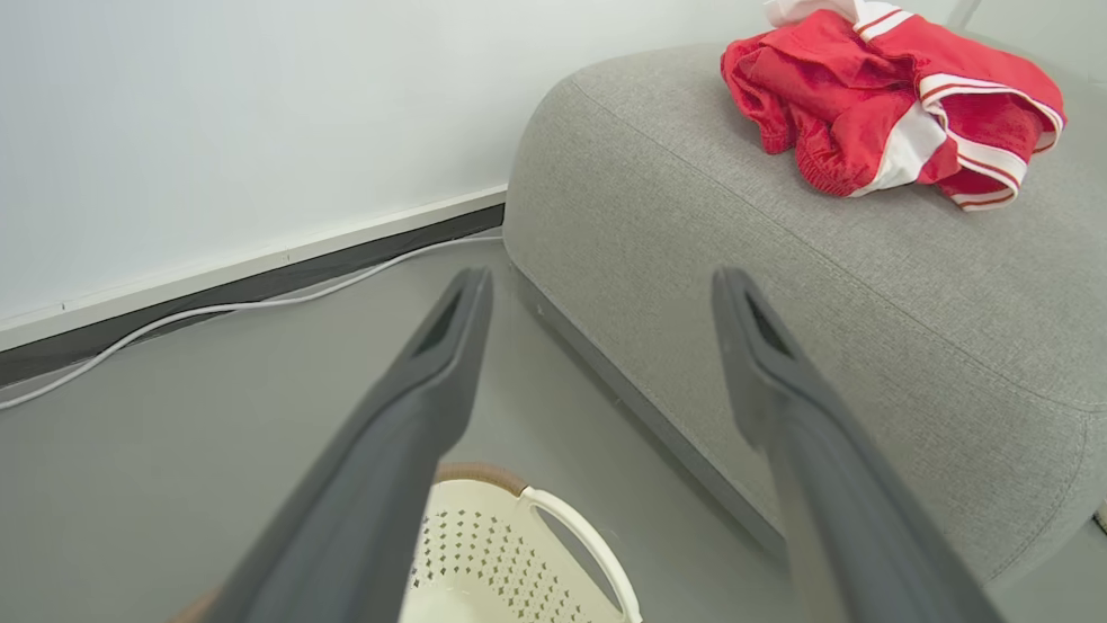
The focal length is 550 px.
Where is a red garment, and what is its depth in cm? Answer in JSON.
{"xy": [901, 105], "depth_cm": 35.3}
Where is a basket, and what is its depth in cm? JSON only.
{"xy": [506, 617], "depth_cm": 40.8}
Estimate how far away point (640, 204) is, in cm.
43.3
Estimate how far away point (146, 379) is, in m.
0.484
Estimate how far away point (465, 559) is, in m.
0.408
